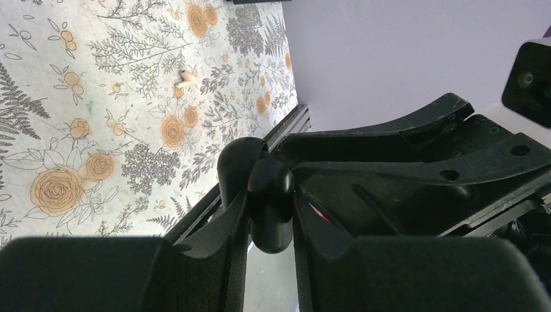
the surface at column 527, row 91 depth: 16.7 centimeters.
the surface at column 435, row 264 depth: 3.2 centimeters.
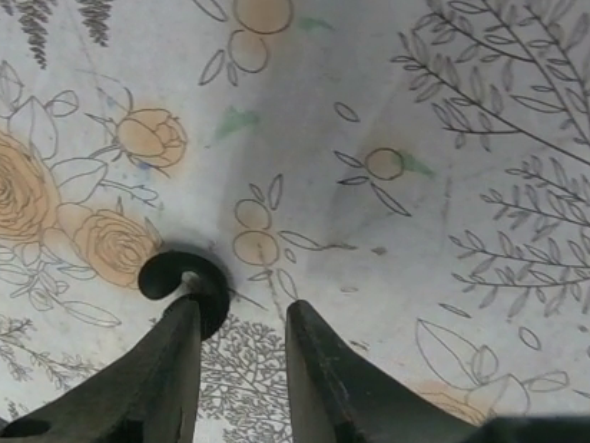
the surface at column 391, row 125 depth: 13.7 centimeters.
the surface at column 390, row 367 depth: 17.2 centimeters.
